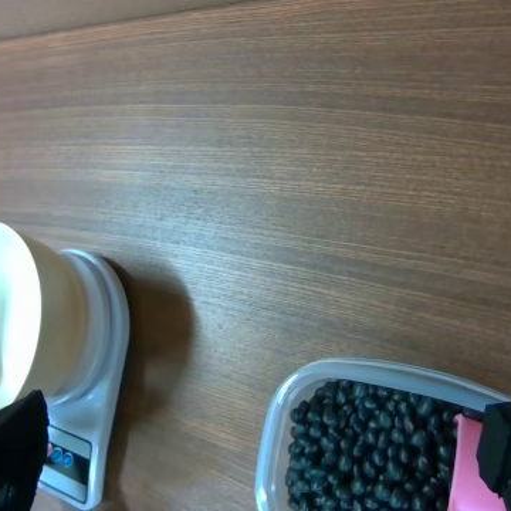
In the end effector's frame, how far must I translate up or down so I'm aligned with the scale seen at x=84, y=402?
Down: 21.2 centimeters
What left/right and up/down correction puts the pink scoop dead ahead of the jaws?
Right: 9.2 centimeters and down: 11.3 centimeters
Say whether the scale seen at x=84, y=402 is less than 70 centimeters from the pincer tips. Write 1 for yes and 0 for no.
1
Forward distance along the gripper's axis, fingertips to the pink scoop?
8.2 centimeters
